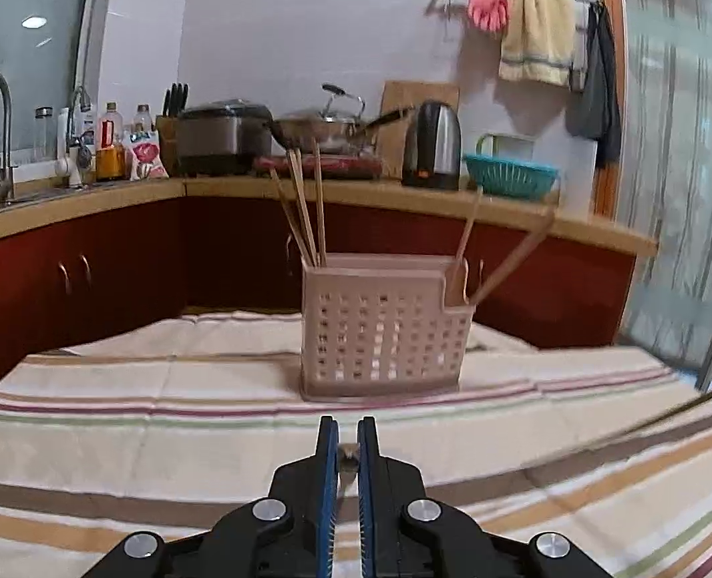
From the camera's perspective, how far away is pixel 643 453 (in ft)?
1.147

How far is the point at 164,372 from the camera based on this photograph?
45.5 cm

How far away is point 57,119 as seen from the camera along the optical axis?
3.489 feet

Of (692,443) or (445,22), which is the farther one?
(445,22)

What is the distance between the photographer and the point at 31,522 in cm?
20.9

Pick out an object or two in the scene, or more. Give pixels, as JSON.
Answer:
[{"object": "chopstick", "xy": [349, 452]}]

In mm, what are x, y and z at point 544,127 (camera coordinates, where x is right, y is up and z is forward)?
(623, 550, 1195)

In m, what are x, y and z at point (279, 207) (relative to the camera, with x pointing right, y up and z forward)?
(-0.179, 0.193, 0.949)

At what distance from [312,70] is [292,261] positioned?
86.7 cm

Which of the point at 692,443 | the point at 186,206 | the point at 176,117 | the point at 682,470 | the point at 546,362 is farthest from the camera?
the point at 176,117

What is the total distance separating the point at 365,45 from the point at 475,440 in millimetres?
1392

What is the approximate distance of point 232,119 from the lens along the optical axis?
3.587 ft

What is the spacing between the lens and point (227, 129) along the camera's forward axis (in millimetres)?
1099

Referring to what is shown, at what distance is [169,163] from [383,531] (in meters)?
1.399

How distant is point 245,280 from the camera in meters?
1.037

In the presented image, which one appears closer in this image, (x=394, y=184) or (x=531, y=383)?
(x=531, y=383)

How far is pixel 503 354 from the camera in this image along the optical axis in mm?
561

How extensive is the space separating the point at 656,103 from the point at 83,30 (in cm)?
227.6
